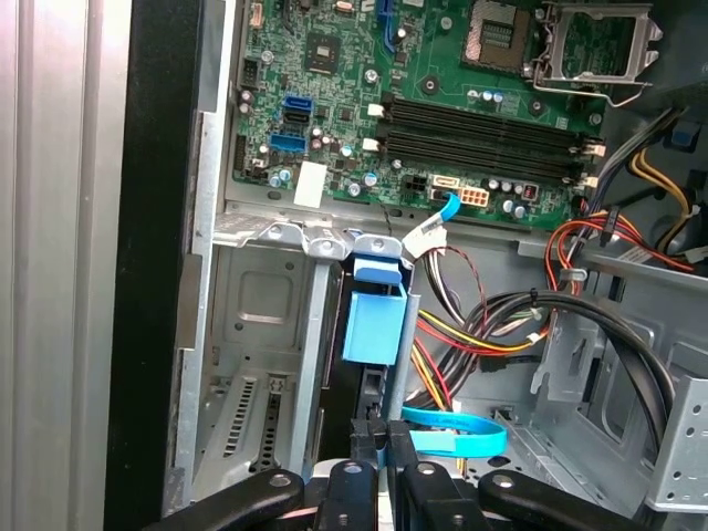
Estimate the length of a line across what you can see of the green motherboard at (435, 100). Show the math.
Real size ≈ 24.4 cm
Opposite edges: (241, 73), (599, 123)
Size in the image = √((599 − 241)² + (123 − 73)²) = 361 px
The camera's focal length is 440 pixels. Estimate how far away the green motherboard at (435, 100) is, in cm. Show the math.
Depth = focal length × real size / size in the image = 440 × 24.4 / 361 = 29.7 cm
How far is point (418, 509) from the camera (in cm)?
9.4
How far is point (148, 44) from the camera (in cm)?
12.3
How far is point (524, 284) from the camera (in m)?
0.335
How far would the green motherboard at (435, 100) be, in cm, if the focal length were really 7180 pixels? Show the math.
Depth = focal length × real size / size in the image = 7180 × 24.4 / 361 = 485.3 cm
